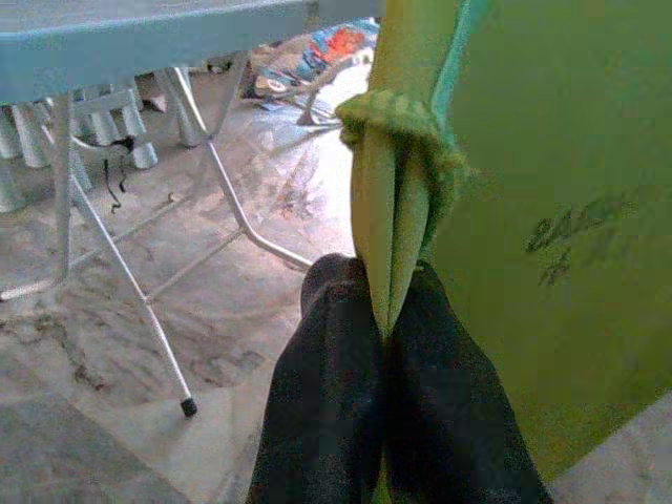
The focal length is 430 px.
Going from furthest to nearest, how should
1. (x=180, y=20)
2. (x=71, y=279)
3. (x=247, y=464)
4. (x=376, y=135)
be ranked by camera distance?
(x=71, y=279) → (x=247, y=464) → (x=180, y=20) → (x=376, y=135)

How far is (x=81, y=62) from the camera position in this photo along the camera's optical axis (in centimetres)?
33.9

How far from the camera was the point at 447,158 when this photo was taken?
0.219 feet

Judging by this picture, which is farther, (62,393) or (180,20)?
(62,393)

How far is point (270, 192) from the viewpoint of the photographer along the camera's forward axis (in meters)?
1.468

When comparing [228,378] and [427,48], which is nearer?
[427,48]

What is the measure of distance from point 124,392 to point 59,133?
53.3 centimetres

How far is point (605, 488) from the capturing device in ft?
2.603

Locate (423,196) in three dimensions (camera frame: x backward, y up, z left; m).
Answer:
(-0.068, 0.009, -0.014)

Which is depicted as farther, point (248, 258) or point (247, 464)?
point (248, 258)

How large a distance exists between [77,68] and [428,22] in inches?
14.37

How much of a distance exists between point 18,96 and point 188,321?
0.786m

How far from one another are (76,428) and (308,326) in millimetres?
963

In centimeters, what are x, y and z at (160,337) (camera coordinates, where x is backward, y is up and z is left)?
(-88.2, -18.0, 37.3)

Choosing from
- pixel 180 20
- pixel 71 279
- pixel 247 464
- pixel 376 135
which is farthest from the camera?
pixel 71 279

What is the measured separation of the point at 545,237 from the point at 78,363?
3.328 feet

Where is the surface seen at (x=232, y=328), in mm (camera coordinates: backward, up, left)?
(-1029, -187, 258)

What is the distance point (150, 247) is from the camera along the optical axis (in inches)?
47.37

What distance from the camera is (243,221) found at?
1.100 metres

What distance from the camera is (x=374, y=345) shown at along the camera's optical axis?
0.061 meters

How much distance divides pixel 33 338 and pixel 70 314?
0.291 feet

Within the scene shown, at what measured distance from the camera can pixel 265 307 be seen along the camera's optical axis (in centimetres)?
108.8

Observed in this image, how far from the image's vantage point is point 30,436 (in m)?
0.797
